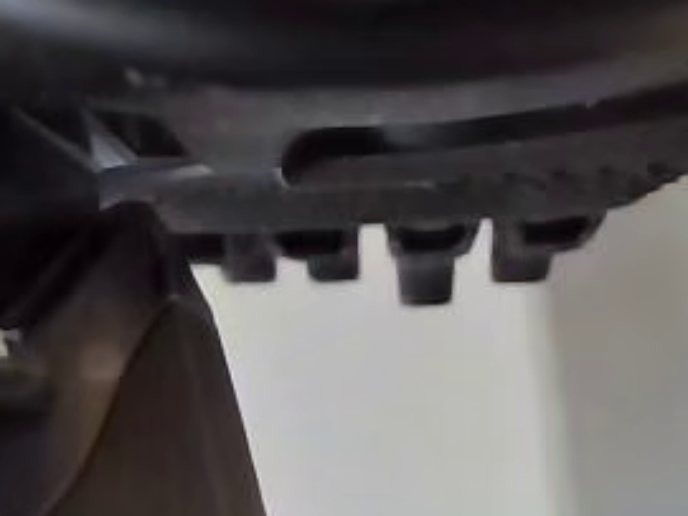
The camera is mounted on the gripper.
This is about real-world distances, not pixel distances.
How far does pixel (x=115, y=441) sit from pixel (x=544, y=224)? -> approx. 6.1 centimetres
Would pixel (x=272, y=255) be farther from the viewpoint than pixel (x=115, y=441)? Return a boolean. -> true
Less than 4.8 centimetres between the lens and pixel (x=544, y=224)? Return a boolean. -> false
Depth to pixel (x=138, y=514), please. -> approx. 6.2 centimetres
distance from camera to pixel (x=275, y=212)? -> approx. 9.1 centimetres
